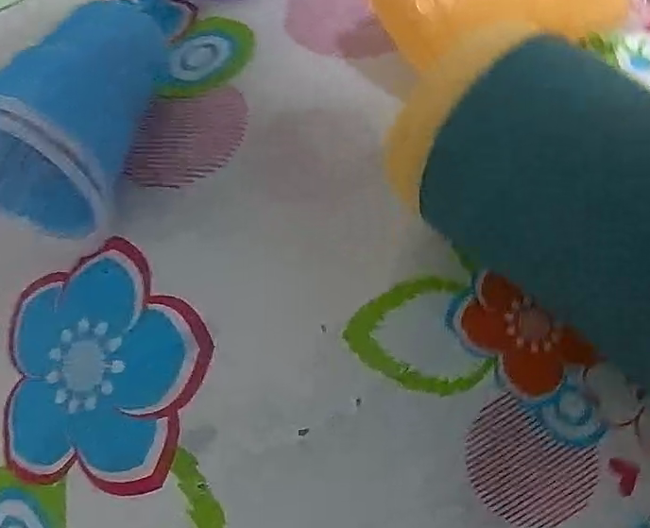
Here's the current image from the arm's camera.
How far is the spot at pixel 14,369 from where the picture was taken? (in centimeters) It's 19.3 centimeters away.
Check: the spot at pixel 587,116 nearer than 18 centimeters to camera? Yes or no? yes
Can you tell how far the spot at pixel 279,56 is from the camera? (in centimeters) Maybe 23.2 centimeters.
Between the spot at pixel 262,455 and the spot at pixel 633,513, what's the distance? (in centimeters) Somewhere around 10.5 centimeters.
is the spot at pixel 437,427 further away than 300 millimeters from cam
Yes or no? no
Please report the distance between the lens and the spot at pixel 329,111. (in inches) About 8.3 inches from the camera.
